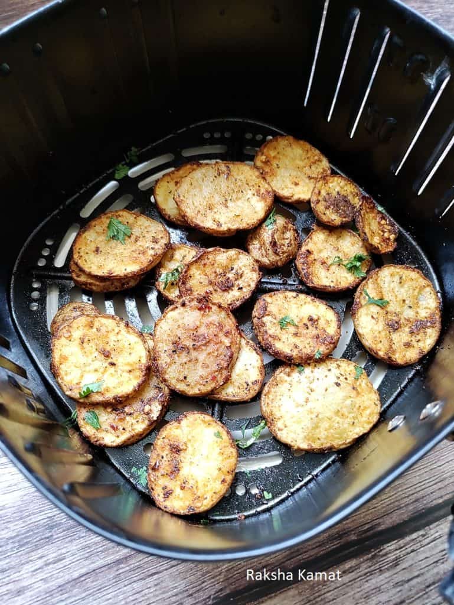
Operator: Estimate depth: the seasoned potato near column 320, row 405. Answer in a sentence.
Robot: Seen from the camera, the seasoned potato near column 320, row 405 lies at a depth of 42.0 cm.
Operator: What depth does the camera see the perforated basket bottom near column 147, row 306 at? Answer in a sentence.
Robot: Looking through the camera, the perforated basket bottom near column 147, row 306 is about 45.3 cm away.
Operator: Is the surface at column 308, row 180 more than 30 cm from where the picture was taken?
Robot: yes
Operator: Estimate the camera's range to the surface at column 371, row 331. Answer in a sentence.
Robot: The photo places the surface at column 371, row 331 at a depth of 43.5 cm.
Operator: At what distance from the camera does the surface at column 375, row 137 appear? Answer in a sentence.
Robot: The photo places the surface at column 375, row 137 at a depth of 46.0 cm.
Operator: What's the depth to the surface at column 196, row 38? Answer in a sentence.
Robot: The surface at column 196, row 38 is at a depth of 46.2 cm.
